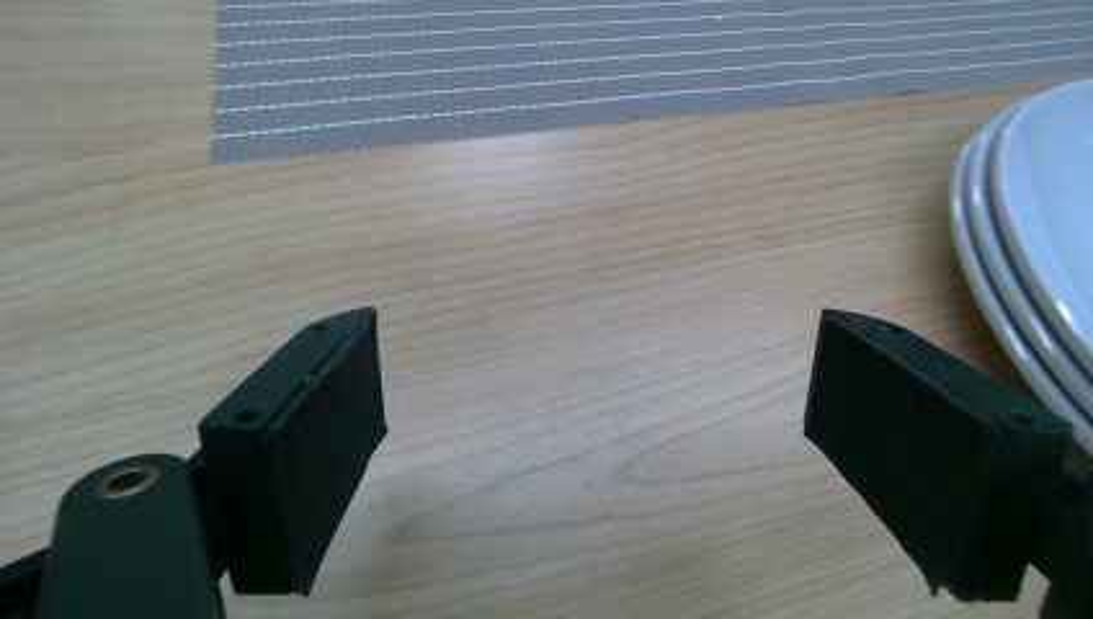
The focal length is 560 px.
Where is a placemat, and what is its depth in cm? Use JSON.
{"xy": [619, 65], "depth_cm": 22.0}
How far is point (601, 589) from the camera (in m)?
0.116
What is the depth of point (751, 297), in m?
0.164
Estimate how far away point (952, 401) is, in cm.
6.7
